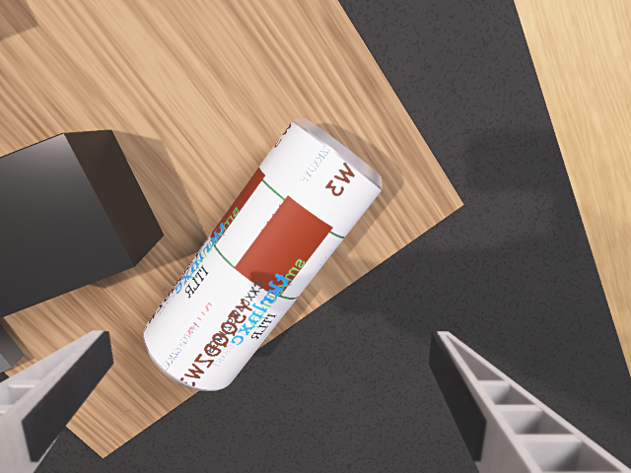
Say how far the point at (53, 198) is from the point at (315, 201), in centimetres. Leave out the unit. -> 10.5
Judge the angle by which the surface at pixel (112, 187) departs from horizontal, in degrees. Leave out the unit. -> 90
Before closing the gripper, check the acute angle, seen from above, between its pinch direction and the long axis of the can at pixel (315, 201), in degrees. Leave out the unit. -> 53
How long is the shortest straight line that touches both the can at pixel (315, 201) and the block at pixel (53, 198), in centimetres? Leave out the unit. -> 1.9
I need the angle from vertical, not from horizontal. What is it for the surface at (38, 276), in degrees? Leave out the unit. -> 90
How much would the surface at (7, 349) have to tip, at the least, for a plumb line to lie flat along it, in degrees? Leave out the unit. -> 0
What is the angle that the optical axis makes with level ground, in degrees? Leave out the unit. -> 73
